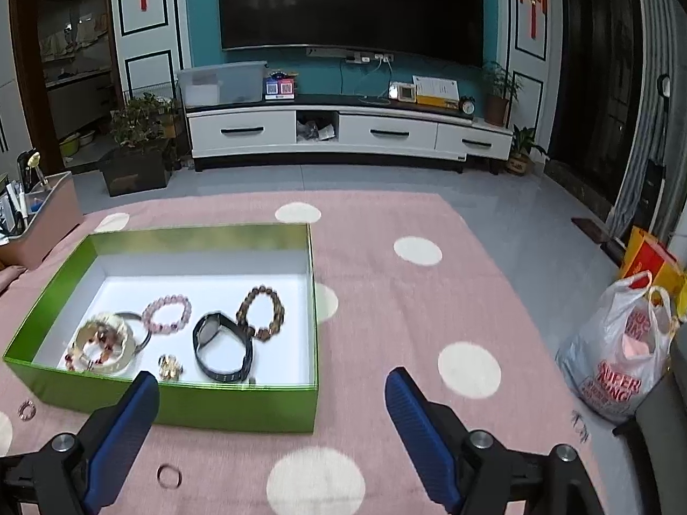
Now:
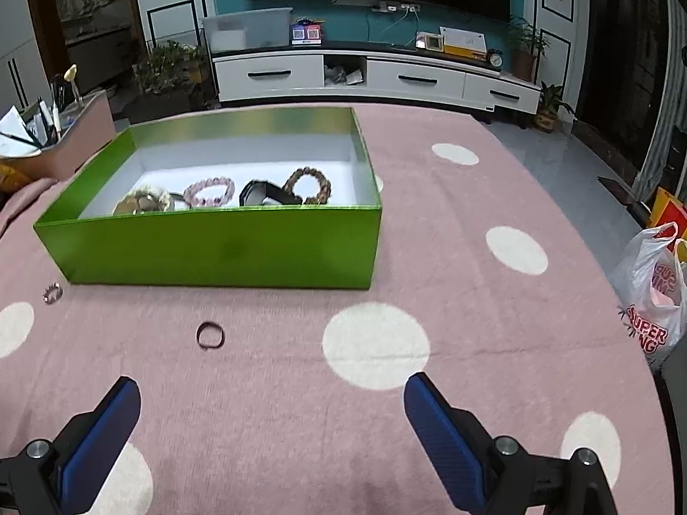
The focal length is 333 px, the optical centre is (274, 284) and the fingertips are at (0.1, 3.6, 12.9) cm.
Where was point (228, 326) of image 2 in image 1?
[184, 468]
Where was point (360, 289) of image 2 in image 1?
[305, 432]
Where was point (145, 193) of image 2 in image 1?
[104, 324]
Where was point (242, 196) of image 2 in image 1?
[196, 330]
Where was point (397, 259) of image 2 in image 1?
[343, 397]
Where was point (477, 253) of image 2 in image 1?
[426, 382]
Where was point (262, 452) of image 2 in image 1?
out of view
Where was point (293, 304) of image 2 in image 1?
[242, 448]
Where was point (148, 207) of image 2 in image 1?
[107, 338]
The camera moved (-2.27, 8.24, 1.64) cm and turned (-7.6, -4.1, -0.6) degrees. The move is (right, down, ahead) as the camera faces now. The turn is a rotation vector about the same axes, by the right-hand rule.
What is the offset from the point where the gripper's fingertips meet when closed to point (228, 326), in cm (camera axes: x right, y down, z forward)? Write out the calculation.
In image 1: (184, 468)
Lens distortion: too large to triangulate
Depth by eye ≈ 23.1 cm
Right of the camera = (x - centre x) · depth / focal length = (228 - 274) · 23.1 / 333 = -3.2 cm
Down from the camera = (y - centre y) · depth / focal length = (326 - 284) · 23.1 / 333 = 2.9 cm
Offset = (right, down, depth) - fingertips = (-3.2, 2.9, 23.1) - (0.1, 3.6, 12.9) = (-3.3, -0.7, 10.2) cm
If I closed now, would that point be between the fingertips? no
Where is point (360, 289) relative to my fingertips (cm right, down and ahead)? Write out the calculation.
In image 1: (305, 432)
Lens distortion: too large to triangulate
Depth by eye ≈ 24.2 cm
Right of the camera ≈ 6.5 cm
Down from the camera ≈ 0.3 cm
Offset = (right, down, depth) - fingertips = (6.5, 0.3, 24.2) - (0.1, 3.6, 12.9) = (6.4, -3.3, 11.3) cm
If I closed now, would that point be between the fingertips? no
